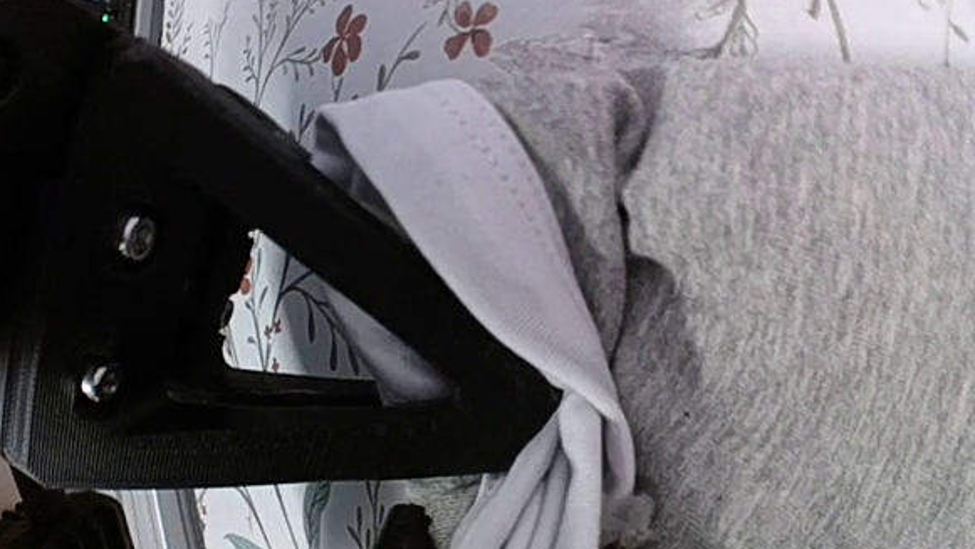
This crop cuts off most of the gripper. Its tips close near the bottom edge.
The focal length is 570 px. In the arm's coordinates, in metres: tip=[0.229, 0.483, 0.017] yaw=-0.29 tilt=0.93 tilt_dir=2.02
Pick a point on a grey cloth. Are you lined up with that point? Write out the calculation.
Grey cloth: at (794, 361)
Where the gripper would land if lowered vertically: (470, 516)
Error right in the picture ~ 0.058 m
Error up in the picture ~ 0.028 m
Picture right, in the arm's axes = (cos(yaw), sin(yaw)) = (cos(-0.29), sin(-0.29)) = (0.958, -0.286)
Picture up, in the arm's axes = (-sin(yaw), cos(yaw)) = (0.286, 0.958)
Move = error right * picture right + error up * picture up = 0.058 * (0.958, -0.286) + 0.028 * (0.286, 0.958) = (0.064, 0.010) m
Goal = tip + move = (0.229, 0.483) + (0.064, 0.010) = (0.293, 0.493) m
Length of the move = sqrt(0.064**2 + 0.010**2) = 0.065 m
Lined up (within 0.02 m)? 0.065 >= 0.02, so no
